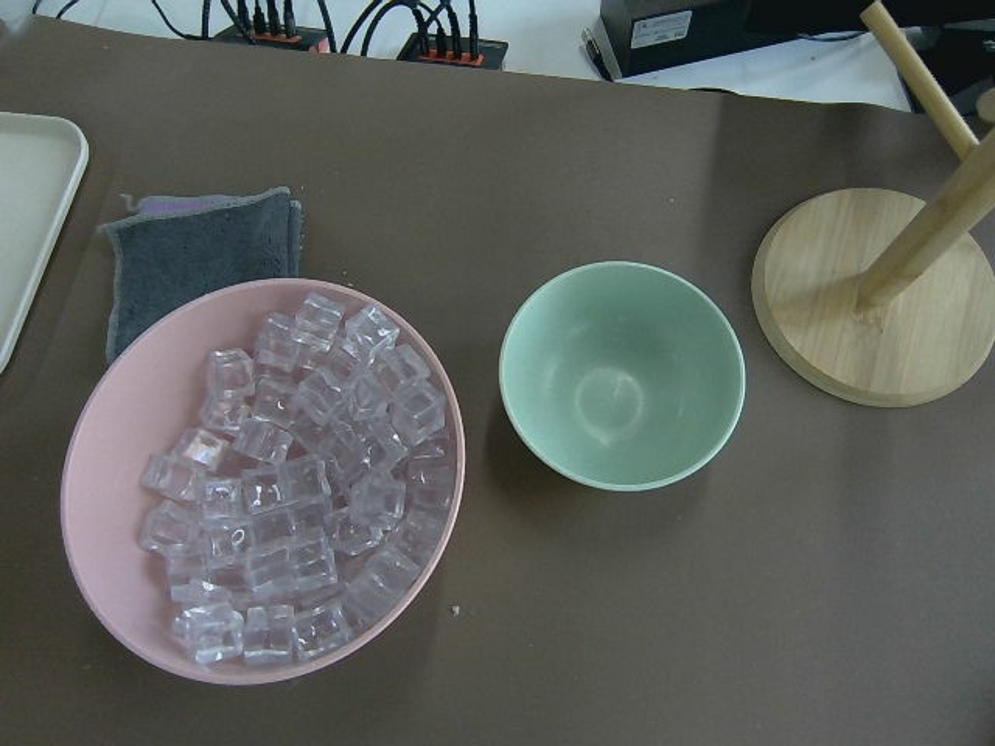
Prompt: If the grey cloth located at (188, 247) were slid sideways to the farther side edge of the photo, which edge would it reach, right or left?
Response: right

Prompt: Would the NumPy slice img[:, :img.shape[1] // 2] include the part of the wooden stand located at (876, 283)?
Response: no

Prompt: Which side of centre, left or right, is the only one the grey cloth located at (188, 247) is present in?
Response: left

